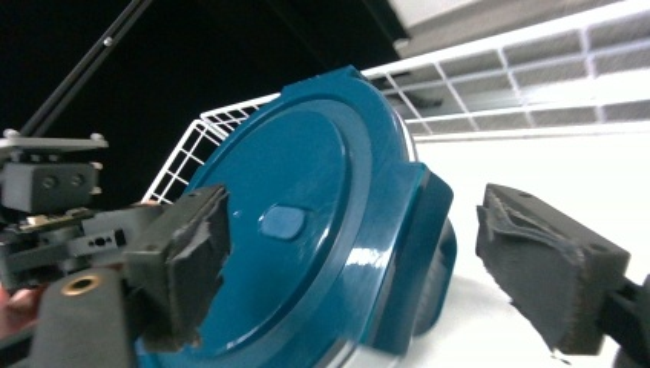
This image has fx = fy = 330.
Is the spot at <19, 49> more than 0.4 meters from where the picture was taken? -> yep
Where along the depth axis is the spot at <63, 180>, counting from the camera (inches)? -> about 8.6 inches
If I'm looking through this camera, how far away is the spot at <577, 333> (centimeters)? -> about 7.0 centimeters
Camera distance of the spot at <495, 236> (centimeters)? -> about 9.2 centimeters
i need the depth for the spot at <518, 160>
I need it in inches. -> about 13.9 inches
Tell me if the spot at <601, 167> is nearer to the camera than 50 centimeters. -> yep
